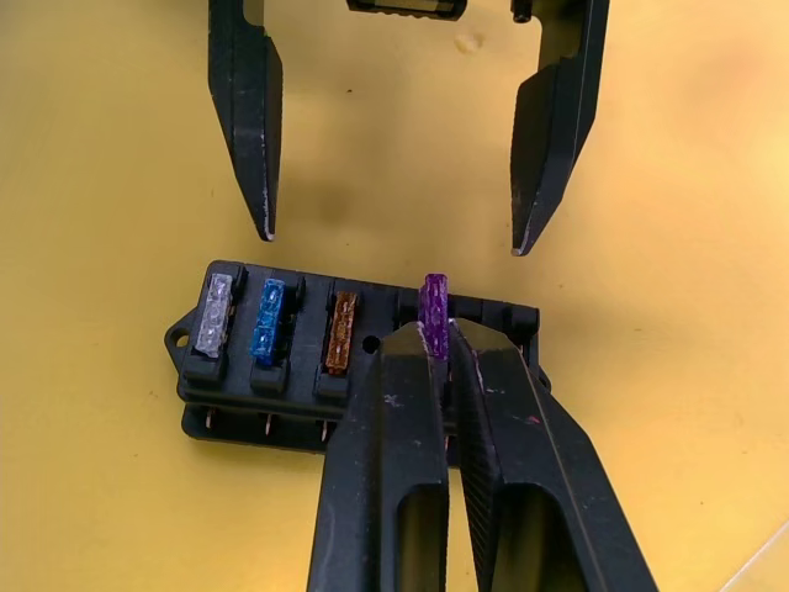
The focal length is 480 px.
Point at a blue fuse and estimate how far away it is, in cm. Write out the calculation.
Position in the image: (264, 336)
Edge pixels: (260, 363), (274, 280)
Size in pixels = sqrt((274 - 260)^2 + (363 - 280)^2) = 84 px
True size ≈ 2.3 cm
Depth = focal length * true size / size in pixels = 480 * 2.3 / 84 = 13.1 cm
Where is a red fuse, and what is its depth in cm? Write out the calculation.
Position in the image: (338, 354)
Edge pixels: (335, 374), (346, 293)
Size in pixels = sqrt((346 - 335)^2 + (374 - 293)^2) = 82 px
True size ≈ 2.3 cm
Depth = focal length * true size / size in pixels = 480 * 2.3 / 82 = 13.5 cm
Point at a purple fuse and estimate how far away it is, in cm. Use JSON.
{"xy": [434, 311], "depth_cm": 10.9}
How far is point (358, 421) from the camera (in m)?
0.068
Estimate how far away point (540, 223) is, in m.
0.131
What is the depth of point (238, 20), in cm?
11.4
